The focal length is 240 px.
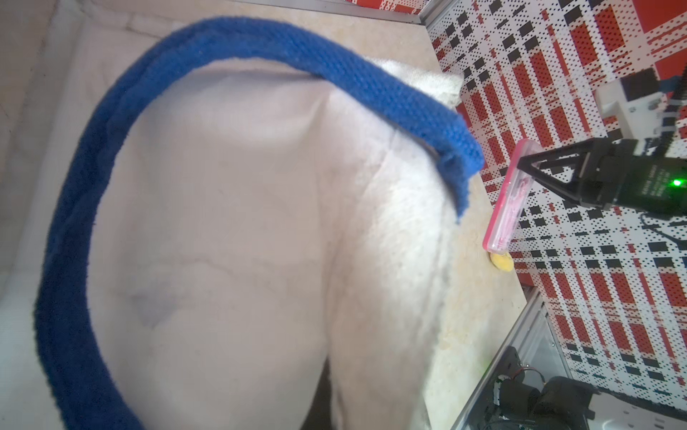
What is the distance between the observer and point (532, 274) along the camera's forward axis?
2.179 feet

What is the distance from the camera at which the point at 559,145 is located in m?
0.530

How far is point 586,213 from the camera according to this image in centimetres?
53.5

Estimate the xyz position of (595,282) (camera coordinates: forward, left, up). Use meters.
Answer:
(0.563, -0.590, -0.157)

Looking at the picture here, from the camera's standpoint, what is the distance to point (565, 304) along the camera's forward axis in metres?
0.625

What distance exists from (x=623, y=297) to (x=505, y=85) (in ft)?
1.704

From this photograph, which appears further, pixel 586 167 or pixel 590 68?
pixel 590 68

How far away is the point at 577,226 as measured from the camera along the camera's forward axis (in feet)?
1.821

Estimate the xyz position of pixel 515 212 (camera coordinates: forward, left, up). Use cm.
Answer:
(34.3, -24.5, -0.1)

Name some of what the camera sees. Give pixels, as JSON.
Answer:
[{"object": "blue handle", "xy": [260, 48]}]

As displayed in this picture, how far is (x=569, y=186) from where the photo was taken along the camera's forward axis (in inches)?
11.35

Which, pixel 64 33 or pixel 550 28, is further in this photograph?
pixel 550 28

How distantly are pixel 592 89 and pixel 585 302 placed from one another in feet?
1.522

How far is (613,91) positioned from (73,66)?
596 mm

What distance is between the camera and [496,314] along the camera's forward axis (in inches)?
21.45

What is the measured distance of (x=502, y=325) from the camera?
549 millimetres

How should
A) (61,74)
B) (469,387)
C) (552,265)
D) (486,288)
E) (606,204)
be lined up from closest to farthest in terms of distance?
1. (61,74)
2. (606,204)
3. (469,387)
4. (486,288)
5. (552,265)

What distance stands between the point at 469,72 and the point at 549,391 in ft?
2.122
